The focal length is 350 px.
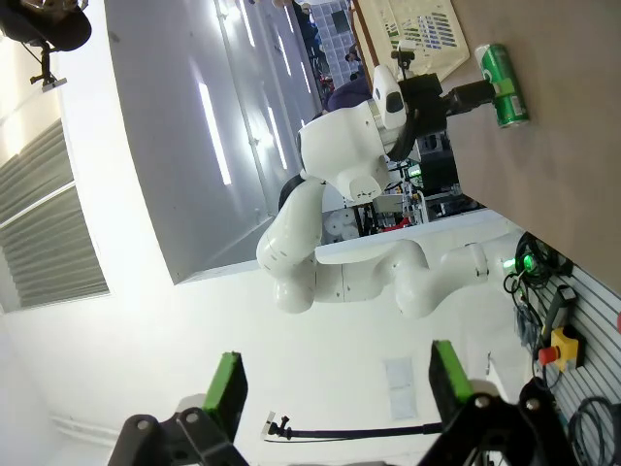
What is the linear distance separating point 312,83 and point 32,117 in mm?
4996

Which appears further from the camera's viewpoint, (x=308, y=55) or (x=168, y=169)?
(x=308, y=55)

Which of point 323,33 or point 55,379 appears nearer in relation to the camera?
point 55,379

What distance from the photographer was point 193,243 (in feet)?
8.183

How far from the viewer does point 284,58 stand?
17.981 feet

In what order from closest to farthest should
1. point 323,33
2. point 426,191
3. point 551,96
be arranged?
point 551,96
point 426,191
point 323,33

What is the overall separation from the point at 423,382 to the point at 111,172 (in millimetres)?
2477

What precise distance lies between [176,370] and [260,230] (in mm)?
1747

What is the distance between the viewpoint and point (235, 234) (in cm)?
312.7

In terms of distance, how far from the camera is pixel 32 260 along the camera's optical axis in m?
2.540

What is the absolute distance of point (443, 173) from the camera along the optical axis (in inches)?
107.12

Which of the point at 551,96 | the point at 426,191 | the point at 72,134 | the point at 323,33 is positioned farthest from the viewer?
the point at 323,33

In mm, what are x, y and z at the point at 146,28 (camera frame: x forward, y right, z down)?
(2255, -1242, -1708)

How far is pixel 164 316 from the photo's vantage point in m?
2.252

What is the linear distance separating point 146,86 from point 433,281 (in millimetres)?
2341

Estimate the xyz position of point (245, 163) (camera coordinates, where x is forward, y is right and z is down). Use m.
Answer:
(3.689, -0.612, -0.854)

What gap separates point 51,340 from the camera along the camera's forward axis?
2627mm

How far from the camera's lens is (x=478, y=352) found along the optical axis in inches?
78.59

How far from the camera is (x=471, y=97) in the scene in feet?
1.400

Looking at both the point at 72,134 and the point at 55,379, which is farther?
the point at 55,379

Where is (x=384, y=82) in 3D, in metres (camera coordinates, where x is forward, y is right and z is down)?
(0.411, 0.106, -0.206)

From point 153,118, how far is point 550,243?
247.0cm

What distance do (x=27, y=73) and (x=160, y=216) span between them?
6.256 ft
